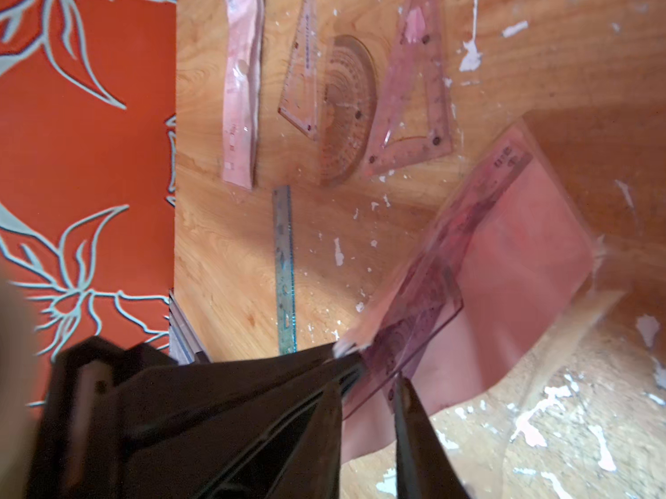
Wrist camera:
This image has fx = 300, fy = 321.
Relative to my fingers, the protractor @ column 350, row 77 is on my left.
Ignoring sideways offset, the protractor @ column 350, row 77 is ahead of the fingertips along the gripper's pointing direction by 0.162 m.
Relative to the end effector, the grey-green straight ruler falls on the left.
Moving straight along its axis, the tool tip reaches the level of the grey-green straight ruler after 0.187 m.
Looking through the wrist camera, the vertical separation between the gripper's forward line and the protractor @ column 350, row 77 is 0.081 m up.
